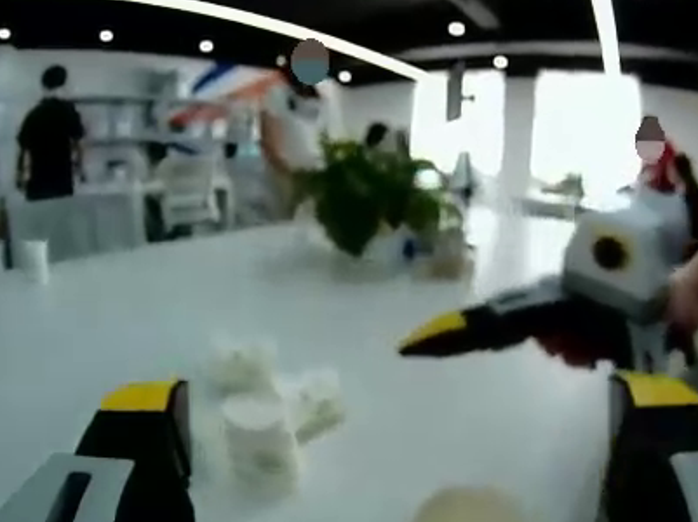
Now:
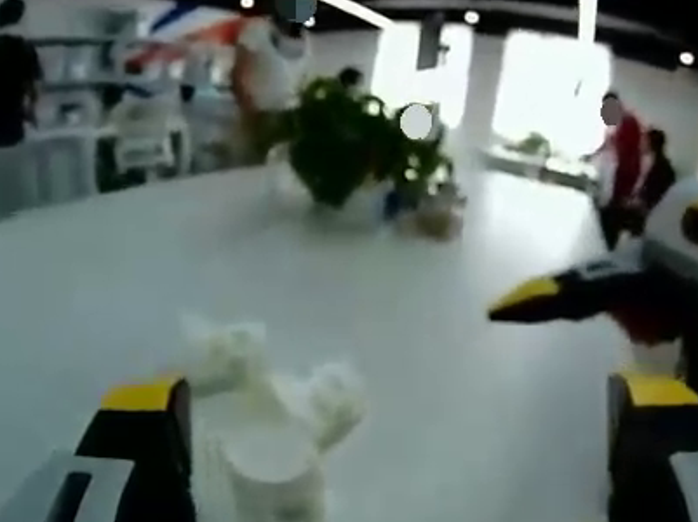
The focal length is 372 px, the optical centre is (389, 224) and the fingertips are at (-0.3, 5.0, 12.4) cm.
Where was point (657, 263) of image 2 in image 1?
[575, 291]
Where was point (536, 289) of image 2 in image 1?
[445, 324]
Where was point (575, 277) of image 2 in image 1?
[486, 311]
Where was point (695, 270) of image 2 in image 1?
[612, 295]
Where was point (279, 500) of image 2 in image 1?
[257, 448]
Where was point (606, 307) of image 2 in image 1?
[531, 335]
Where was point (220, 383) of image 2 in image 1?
[234, 386]
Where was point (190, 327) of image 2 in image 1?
[215, 349]
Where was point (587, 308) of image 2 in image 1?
[508, 339]
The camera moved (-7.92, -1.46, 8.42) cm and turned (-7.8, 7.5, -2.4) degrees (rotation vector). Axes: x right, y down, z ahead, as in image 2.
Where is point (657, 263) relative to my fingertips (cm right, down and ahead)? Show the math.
Match in image 1: (575, 291)
Lens distortion: too large to triangulate
Estimated depth ~ 20.7 cm
Right of the camera ~ 18.4 cm
Down from the camera ~ 2.7 cm
From the fingertips = (right, down, depth) - fingertips = (18.4, 2.7, 20.7) - (-0.3, 5.0, 12.4) = (18.7, -2.3, 8.3) cm
Would the fingertips close on that exact spot? no
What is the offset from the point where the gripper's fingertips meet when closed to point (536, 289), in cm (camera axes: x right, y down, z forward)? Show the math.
Match in image 1: (445, 324)
Lens distortion: small
Corrected for the turn = (445, 324) rotated by (7.8, -7.5, 2.4) degrees = (392, 272)
Parallax in x = 392 - 536 = -144 px
Pixels from centre = 392 - 389 = 3 px
Depth = (focal length * move right - pixels from centre * move ahead) / parallax = (372 * (-7.92) - 3 * 8.42) / (-144) = (-2946.24 - 25.26) / (-144) = -2971.5 / (-144) = 20.6 cm
Right of the camera ~ 8.8 cm
Down from the camera ~ 3.9 cm
From the fingertips = (right, down, depth) - fingertips = (8.8, 3.9, 20.6) - (-0.3, 5.0, 12.4) = (9.1, -1.1, 8.2) cm
Would the fingertips close on that exact spot? no
